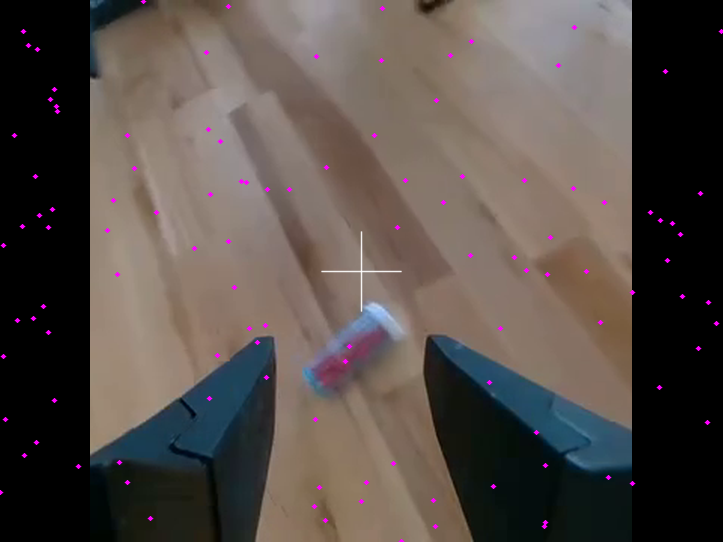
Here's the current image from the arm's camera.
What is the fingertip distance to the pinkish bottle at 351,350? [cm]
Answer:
18.7
